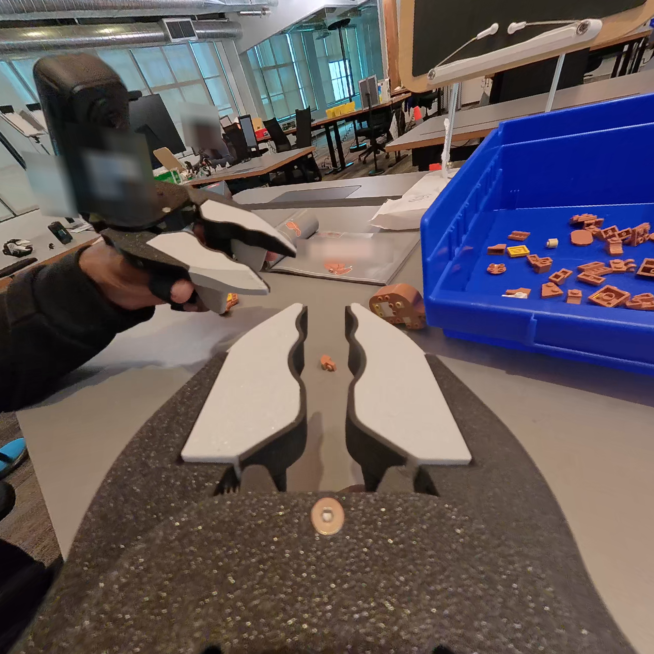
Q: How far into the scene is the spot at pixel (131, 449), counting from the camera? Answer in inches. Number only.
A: 2.5
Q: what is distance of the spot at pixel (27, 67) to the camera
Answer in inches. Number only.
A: 181.6
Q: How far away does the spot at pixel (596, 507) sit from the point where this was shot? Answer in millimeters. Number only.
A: 129
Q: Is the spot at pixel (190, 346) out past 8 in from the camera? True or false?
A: true
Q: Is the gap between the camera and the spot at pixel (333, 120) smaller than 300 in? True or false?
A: true
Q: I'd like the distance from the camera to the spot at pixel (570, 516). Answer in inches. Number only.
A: 5.1
